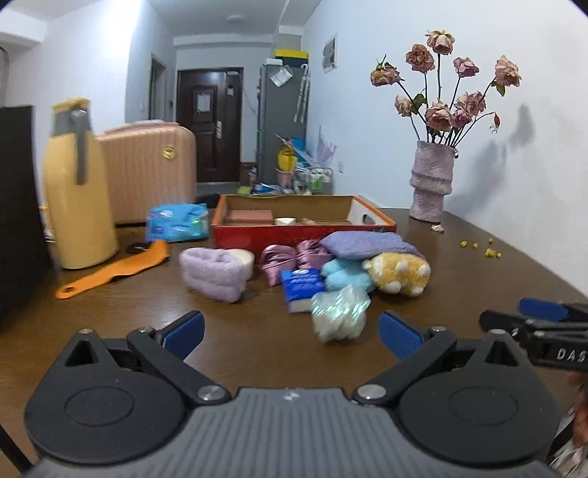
(1) distance camera point (364, 266)
I need it in inches.
Solution: 14.8 inches.
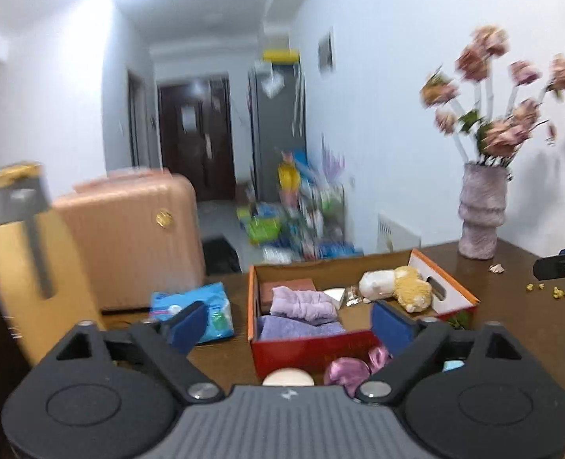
(2) distance camera point (268, 12)
I need it in inches.
Solution: 106.7 inches.
